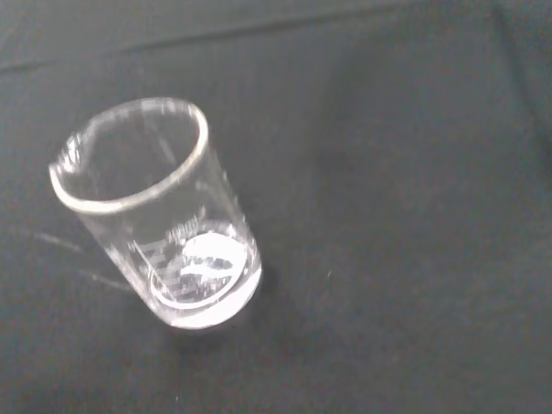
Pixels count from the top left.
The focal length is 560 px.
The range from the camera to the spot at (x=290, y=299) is 28cm.
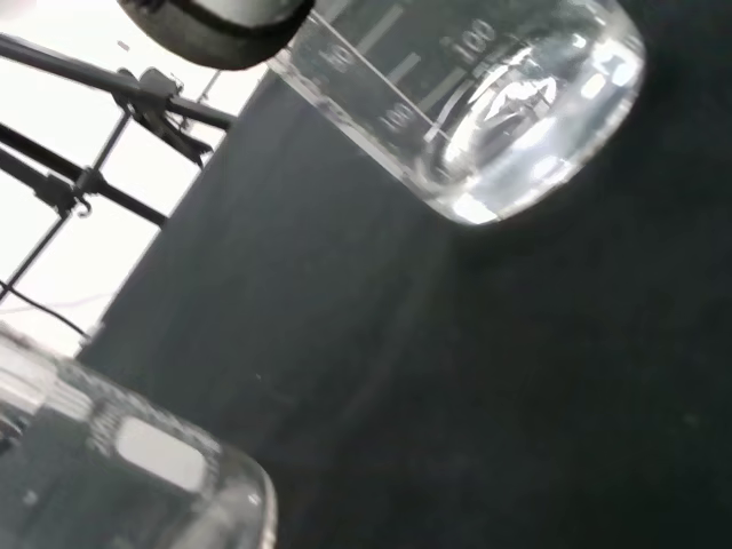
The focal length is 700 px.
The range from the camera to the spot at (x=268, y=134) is 49cm.
